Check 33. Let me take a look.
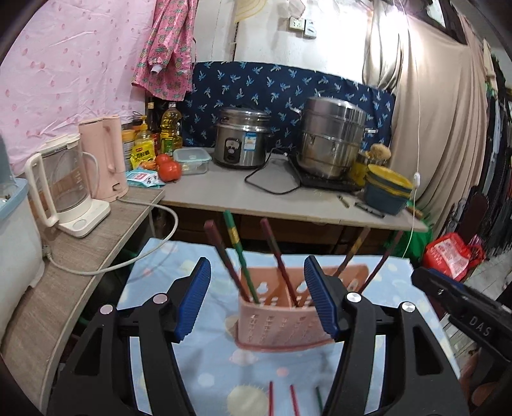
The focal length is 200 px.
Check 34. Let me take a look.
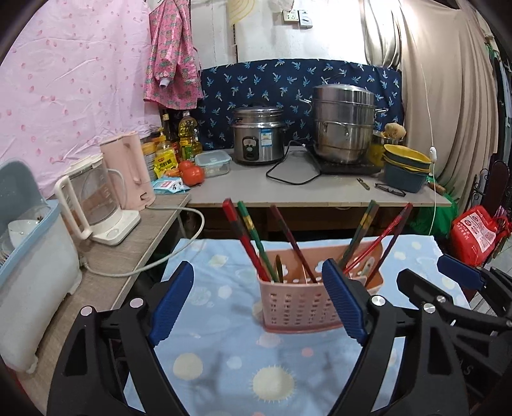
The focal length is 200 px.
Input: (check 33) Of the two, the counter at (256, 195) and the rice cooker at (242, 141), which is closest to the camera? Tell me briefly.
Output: It's the counter.
